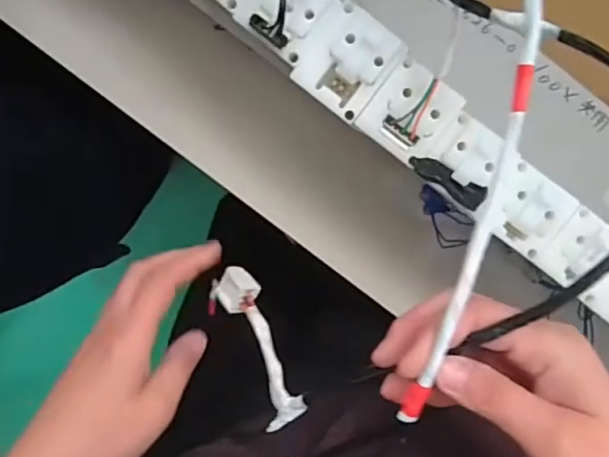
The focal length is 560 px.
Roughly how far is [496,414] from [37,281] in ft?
1.238

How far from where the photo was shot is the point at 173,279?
0.345 meters

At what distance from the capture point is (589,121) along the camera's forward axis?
351 millimetres

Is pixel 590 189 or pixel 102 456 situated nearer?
pixel 102 456

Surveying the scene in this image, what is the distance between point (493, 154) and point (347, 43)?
0.105 metres

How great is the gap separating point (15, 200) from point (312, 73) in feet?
0.852

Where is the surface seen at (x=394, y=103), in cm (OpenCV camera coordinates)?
(5.3, -7.2, 32.1)

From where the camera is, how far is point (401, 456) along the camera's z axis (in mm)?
344

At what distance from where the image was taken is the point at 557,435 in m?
0.230

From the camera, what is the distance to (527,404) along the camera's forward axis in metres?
0.237

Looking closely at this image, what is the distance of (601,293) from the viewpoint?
331 mm

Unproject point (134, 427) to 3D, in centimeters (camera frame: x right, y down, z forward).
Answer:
(-9.1, 10.7, 31.8)

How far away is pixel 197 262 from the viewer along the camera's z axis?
1.159 feet

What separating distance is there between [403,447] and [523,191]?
0.171 metres

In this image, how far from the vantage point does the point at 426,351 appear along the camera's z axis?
24.1 cm

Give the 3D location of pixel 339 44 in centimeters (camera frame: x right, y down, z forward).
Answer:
(2.1, -10.5, 31.7)

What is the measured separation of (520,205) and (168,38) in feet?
1.001

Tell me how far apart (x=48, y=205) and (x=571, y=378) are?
0.401 meters

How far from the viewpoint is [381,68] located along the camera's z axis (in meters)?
0.314
